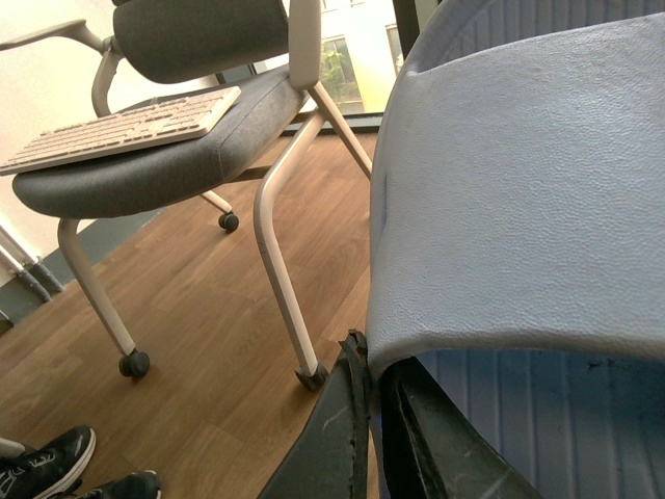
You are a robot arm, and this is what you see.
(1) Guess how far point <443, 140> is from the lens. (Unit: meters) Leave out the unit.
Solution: 0.088
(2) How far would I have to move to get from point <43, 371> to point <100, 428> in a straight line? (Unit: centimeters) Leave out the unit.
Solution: 35.6
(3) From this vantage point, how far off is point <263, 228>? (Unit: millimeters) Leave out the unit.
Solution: 621
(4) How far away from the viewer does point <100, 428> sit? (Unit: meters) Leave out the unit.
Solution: 0.859
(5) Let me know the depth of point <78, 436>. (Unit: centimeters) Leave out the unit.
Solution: 83.3
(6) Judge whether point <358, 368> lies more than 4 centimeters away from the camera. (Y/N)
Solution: Y.
